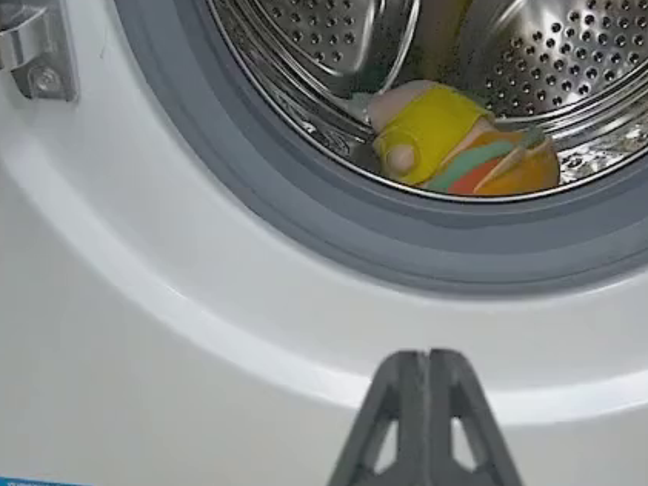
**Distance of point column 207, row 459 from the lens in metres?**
About 0.486 meters from the camera.

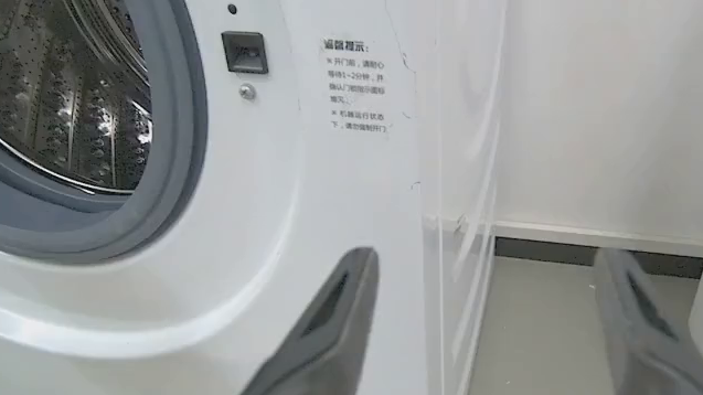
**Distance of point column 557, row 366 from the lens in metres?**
About 0.697 meters from the camera.

